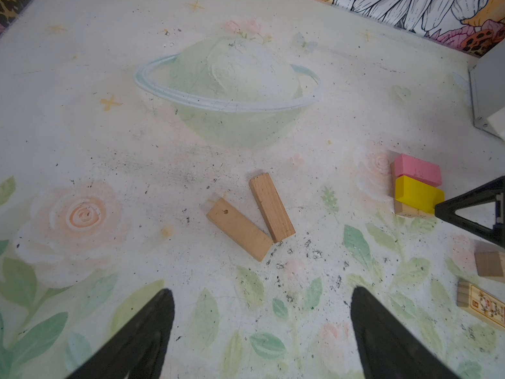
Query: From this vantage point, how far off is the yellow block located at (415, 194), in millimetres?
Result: Somewhere near 282mm.
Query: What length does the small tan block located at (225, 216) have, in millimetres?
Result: I'd guess 74mm.
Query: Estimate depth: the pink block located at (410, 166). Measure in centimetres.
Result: Estimated at 29.8cm.
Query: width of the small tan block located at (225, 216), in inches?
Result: 1.0in or so.
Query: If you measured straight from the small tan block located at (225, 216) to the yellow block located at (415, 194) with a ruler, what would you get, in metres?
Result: Around 0.243m.
